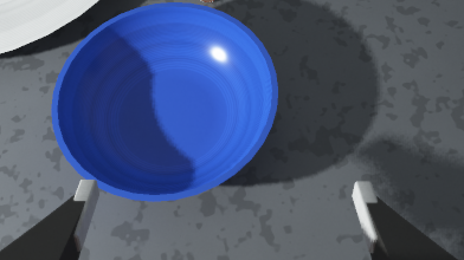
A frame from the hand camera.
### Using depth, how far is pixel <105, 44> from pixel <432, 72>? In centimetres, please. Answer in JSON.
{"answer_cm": 17.8}

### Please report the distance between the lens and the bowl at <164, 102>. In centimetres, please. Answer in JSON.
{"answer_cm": 25.5}

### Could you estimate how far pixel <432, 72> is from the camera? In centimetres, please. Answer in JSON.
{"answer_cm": 25.9}

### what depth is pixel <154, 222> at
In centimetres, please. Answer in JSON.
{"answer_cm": 23.1}

